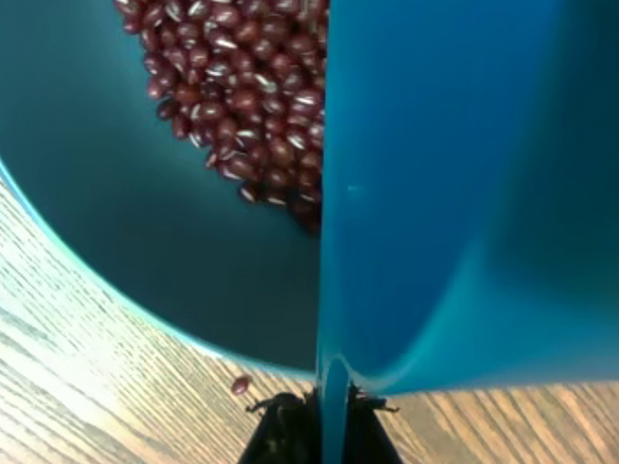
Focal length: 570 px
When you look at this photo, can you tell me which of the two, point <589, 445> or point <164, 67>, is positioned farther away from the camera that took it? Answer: Point <589, 445>.
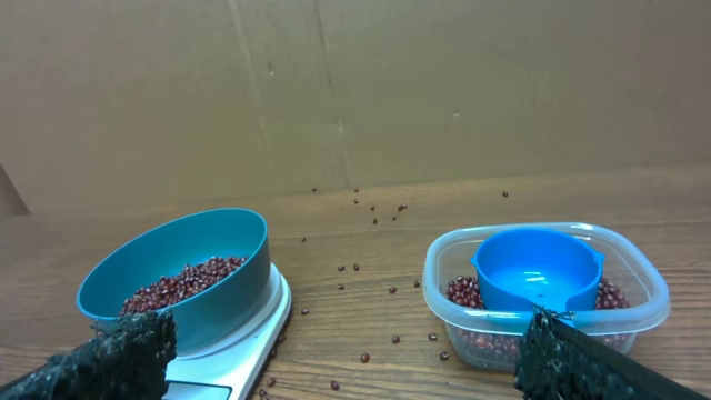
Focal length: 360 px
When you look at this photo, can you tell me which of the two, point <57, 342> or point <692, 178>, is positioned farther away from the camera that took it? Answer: Point <692, 178>.
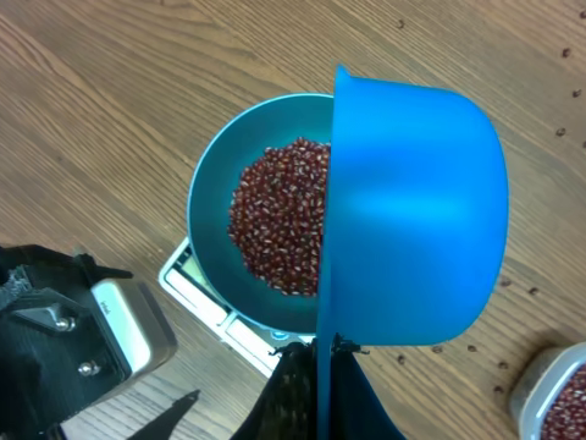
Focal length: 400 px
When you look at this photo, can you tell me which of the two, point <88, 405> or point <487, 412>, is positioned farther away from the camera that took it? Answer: Point <487, 412>.
